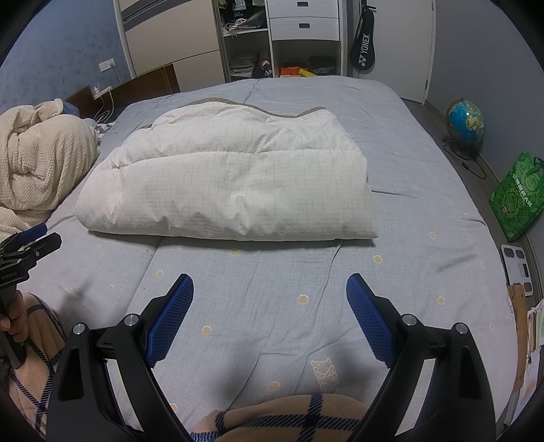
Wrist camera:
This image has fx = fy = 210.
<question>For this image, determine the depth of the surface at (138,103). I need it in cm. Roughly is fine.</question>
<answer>95</answer>
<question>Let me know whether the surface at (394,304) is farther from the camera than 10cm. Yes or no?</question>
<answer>Yes.</answer>
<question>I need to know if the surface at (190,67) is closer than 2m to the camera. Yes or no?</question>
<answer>Yes.</answer>
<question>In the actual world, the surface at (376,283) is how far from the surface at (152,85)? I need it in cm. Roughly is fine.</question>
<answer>140</answer>
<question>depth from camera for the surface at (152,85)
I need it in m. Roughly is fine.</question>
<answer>0.90</answer>
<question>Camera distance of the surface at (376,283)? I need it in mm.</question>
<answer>237</answer>
